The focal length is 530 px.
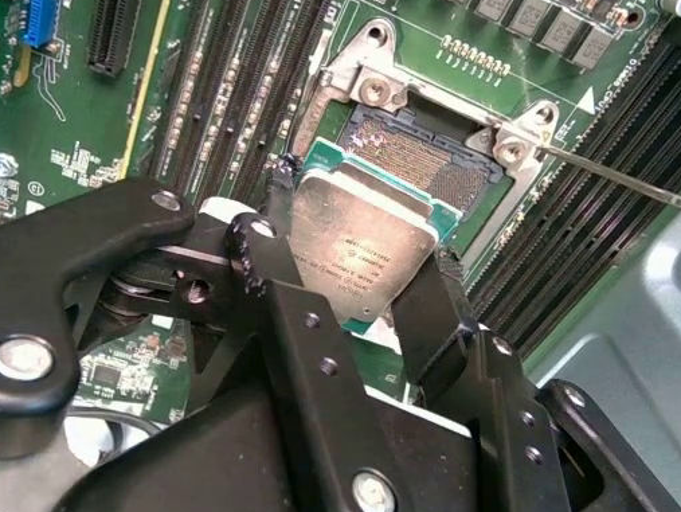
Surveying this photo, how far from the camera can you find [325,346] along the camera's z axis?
82mm

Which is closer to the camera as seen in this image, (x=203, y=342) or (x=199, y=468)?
(x=199, y=468)

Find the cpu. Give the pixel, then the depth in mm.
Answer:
(353, 235), 129 mm

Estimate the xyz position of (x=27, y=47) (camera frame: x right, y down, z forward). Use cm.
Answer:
(-8.4, -5.6, 14.0)

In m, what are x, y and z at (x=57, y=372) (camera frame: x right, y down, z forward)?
(-0.033, 0.013, 0.059)

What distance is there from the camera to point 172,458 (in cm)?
6.1

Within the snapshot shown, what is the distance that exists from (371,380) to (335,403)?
0.16 metres

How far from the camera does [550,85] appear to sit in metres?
0.16

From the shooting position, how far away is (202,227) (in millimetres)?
113

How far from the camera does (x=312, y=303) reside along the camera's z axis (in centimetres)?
9.1

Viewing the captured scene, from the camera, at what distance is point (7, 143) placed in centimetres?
16.2

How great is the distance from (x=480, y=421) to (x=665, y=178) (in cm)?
12.7

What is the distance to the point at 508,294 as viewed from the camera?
0.20 meters

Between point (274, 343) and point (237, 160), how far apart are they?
0.10m

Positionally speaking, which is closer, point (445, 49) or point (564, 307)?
point (445, 49)

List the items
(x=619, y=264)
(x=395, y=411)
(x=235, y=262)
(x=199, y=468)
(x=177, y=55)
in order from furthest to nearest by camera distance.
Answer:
1. (x=619, y=264)
2. (x=177, y=55)
3. (x=235, y=262)
4. (x=395, y=411)
5. (x=199, y=468)

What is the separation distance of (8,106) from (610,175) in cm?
17.1

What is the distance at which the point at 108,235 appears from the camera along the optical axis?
8.5 centimetres
